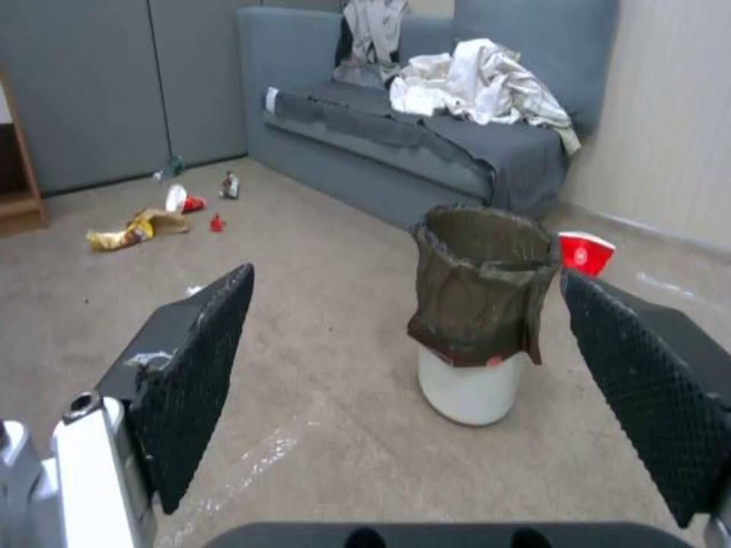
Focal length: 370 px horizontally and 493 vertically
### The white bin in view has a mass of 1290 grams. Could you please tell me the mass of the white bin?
The white bin has a mass of 1290 grams.

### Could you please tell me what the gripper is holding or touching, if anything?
The gripper does not appear to be holding anything between its open fingers.

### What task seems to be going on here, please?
Picking up litter, it seems.

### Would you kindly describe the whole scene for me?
A gripper with two dark, textured fingers is open over a beige floor, where a white bin with a dark bag stands. Crumpled wrappers, a red and white paper cup and other litter are scattered on the floor. Behind them is a blue-grey sofa with a dark cover and some rumpled fabric on it.

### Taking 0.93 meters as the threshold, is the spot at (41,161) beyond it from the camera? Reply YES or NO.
YES.

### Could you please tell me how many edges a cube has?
Twelve edges

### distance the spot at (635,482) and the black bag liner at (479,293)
0.35 meters.

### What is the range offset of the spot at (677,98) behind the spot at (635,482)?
0.71 meters.

